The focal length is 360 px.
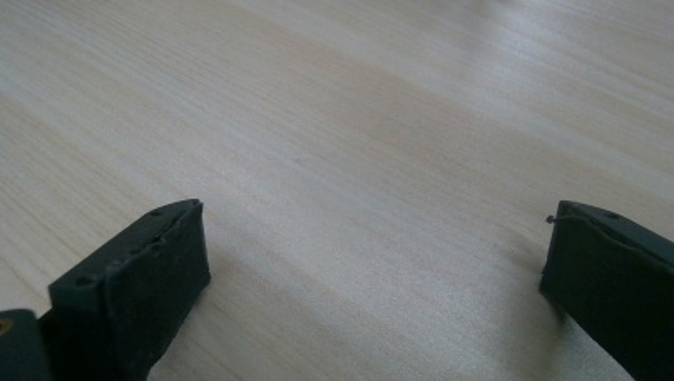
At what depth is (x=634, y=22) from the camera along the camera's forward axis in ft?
0.471

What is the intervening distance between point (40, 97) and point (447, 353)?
0.512ft

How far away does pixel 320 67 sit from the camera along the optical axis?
0.134m

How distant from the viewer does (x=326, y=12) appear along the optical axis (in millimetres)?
147

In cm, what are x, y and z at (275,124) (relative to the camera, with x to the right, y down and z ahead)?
(-2.1, -2.2, 12.2)

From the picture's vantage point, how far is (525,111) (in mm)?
124

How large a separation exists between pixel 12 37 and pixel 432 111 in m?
0.164

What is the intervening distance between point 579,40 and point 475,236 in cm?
9.7

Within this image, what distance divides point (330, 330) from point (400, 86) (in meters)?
0.085

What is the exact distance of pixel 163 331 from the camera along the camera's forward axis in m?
0.069

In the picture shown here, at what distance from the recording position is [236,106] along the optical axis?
0.413 feet

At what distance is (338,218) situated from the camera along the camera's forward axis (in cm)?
10.7

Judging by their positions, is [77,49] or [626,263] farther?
[77,49]

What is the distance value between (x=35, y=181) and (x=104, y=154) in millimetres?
21

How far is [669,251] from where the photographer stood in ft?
0.197

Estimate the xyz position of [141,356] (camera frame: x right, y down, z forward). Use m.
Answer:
(-0.034, 0.029, 0.063)

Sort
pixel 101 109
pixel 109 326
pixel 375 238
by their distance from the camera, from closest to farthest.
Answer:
pixel 109 326 → pixel 375 238 → pixel 101 109

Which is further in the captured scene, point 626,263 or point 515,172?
point 515,172

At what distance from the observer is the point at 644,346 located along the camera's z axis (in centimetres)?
6.1

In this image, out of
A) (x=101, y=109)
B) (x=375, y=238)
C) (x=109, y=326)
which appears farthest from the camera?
(x=101, y=109)

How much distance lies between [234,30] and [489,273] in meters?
0.127

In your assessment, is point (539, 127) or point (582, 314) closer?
point (582, 314)

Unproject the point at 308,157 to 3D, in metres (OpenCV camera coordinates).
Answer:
(-0.009, -0.010, 0.116)
